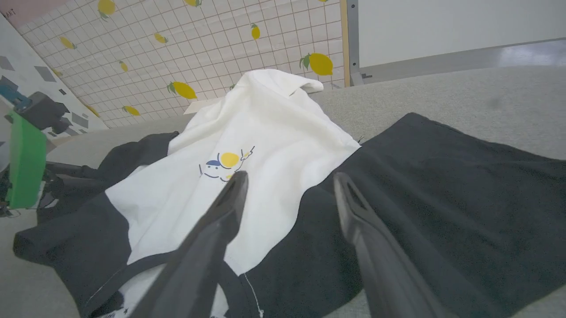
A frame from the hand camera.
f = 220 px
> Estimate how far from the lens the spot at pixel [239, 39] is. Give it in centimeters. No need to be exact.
77 centimetres
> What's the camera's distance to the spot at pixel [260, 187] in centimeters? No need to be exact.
22 centimetres
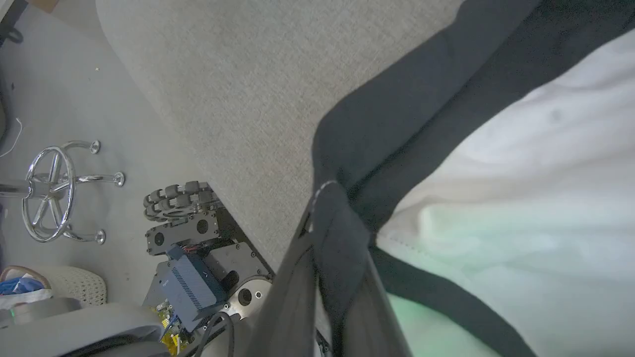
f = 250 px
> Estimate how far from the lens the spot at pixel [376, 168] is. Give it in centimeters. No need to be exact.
14 centimetres
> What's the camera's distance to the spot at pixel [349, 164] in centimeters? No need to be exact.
13 centimetres
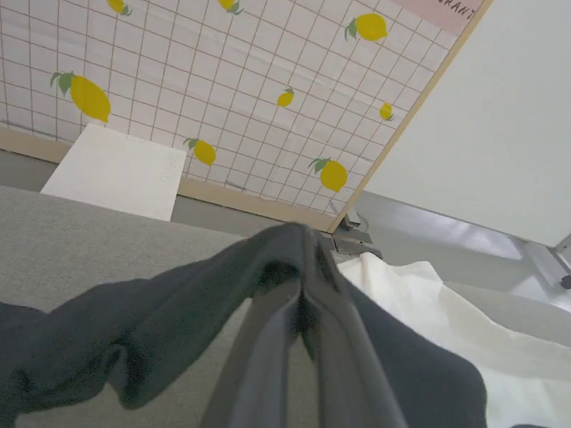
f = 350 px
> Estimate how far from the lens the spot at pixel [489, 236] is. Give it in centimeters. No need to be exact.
158 centimetres
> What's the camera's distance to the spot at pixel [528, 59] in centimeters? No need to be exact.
95 centimetres
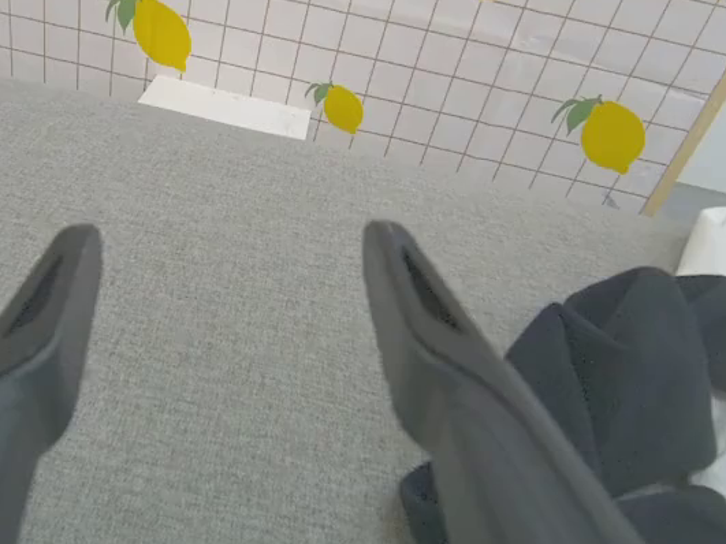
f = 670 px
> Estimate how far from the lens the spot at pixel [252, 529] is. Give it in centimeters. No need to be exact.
20 centimetres
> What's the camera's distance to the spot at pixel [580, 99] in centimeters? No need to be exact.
90 centimetres
